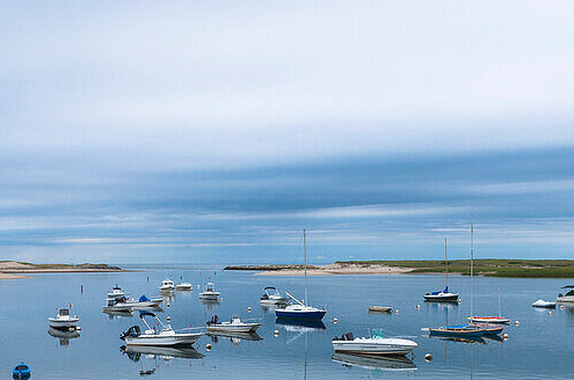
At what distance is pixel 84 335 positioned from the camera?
65841 mm

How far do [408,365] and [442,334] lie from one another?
15.0 metres

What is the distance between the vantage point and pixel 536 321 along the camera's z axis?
243ft

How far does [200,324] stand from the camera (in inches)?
2927

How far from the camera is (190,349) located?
2082 inches

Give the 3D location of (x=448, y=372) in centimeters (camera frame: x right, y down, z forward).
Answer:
(892, 1016, 4100)

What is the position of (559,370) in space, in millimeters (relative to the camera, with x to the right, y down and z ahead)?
(15262, 10148, 41414)

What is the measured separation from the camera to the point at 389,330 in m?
66.4

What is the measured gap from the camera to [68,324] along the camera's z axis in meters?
63.7

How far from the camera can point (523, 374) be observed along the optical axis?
130ft

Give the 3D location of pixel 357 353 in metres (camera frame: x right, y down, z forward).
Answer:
(4.46, 10.42, 46.97)

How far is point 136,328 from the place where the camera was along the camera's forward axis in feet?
185

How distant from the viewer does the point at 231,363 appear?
46291 millimetres
